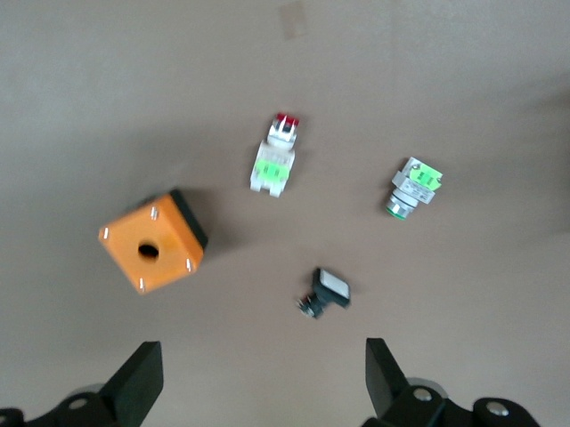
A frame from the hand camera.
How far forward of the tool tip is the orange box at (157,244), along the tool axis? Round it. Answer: 7 inches
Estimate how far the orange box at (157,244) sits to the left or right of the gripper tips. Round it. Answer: 5 inches to the left
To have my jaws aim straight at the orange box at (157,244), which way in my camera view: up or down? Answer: Up
